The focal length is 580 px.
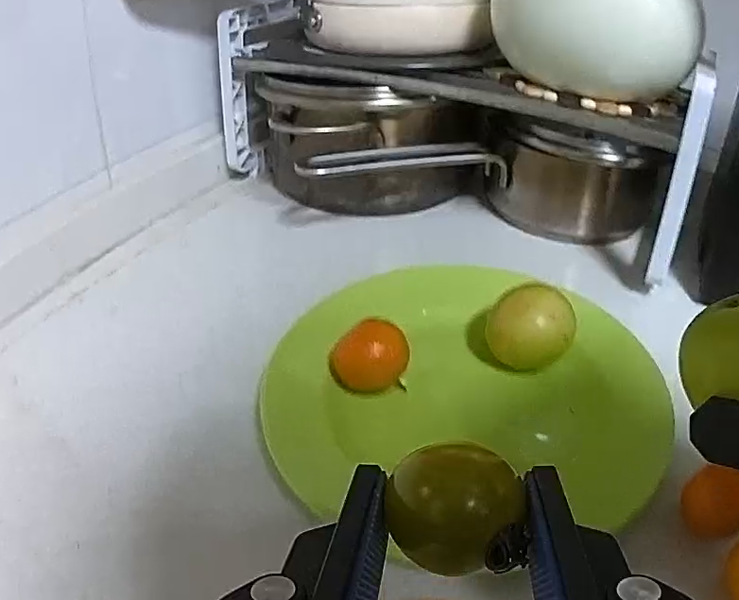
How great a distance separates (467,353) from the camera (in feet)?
1.11

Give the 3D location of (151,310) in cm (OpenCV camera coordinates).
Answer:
(-15.4, 0.6, 39.0)

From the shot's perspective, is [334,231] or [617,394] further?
[334,231]

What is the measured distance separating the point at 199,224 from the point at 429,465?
1.377ft

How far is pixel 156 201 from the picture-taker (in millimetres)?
486

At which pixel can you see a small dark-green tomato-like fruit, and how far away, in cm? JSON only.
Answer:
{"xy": [455, 508], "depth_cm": 10.4}

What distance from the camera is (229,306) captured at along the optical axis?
1.285 ft

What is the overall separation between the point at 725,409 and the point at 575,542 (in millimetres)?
67

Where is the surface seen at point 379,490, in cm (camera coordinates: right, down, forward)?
(0.1, 3.7, 10.9)

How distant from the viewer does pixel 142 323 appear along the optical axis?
37.8cm

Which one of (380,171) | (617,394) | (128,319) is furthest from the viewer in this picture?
(380,171)

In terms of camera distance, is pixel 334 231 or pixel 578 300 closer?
pixel 578 300

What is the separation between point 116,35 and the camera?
0.40m

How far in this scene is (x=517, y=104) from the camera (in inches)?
14.44

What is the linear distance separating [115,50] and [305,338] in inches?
11.44

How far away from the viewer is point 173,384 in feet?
1.08

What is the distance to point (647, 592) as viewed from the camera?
0.07 metres

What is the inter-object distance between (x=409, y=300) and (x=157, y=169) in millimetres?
266
